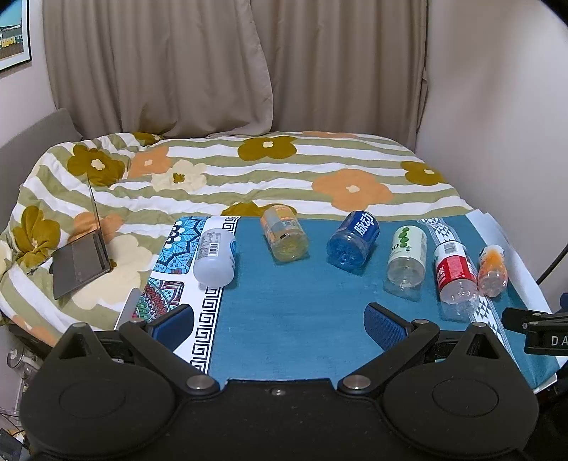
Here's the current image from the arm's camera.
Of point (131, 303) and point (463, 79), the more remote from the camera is point (463, 79).
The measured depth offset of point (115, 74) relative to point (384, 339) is 90.9 centimetres.
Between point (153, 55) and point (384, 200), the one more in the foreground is point (384, 200).
